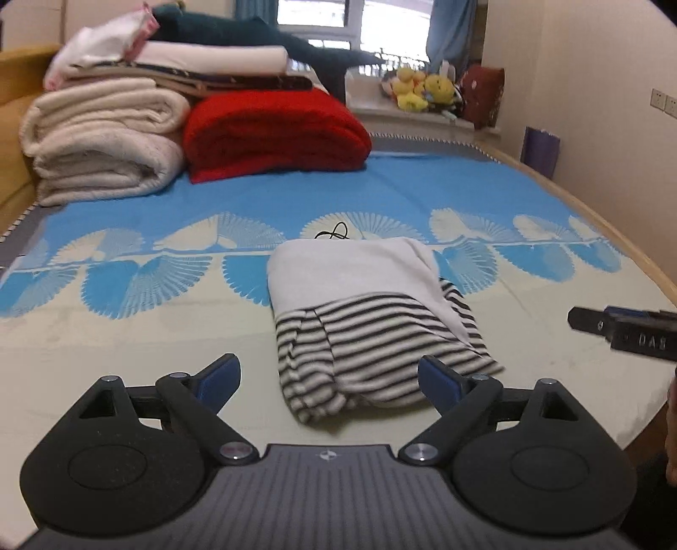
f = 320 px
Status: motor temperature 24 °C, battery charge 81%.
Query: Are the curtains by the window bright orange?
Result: No, the curtains are blue.
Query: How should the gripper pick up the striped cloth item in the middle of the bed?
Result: Pinch a fold of the fabric gently and lift slowly so it doesn't slip out.
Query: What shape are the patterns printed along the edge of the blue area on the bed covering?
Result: They are shaped like open fans or scallops.
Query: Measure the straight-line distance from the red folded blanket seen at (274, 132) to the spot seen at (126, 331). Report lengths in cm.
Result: 66.9 centimeters
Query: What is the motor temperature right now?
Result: The motor temperature is 24 °C.
